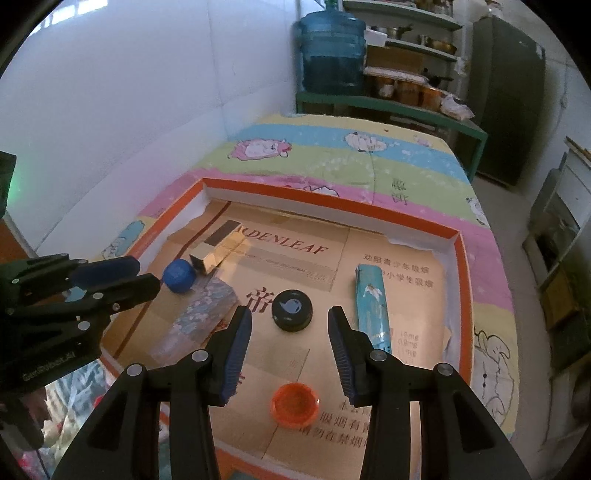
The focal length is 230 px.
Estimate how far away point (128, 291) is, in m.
0.113
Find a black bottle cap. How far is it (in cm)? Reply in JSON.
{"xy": [292, 305], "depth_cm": 15.9}
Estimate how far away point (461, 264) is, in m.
0.160
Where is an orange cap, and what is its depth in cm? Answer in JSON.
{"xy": [294, 404], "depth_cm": 12.1}
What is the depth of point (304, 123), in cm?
48.5
